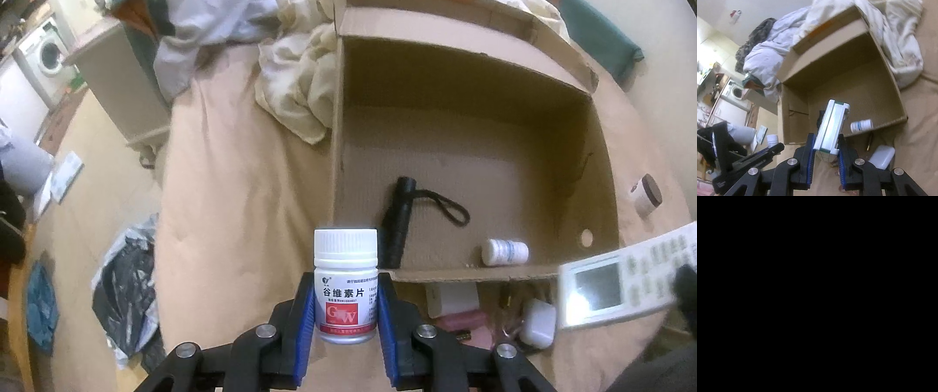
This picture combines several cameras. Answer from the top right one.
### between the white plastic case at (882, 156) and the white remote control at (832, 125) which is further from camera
white plastic case

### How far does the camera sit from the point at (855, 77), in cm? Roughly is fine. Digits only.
34

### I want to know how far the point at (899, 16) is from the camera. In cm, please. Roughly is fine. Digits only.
29

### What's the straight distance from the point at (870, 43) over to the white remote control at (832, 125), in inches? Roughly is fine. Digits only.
9

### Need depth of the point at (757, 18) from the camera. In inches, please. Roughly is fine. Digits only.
54

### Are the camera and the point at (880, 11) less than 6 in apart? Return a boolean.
False

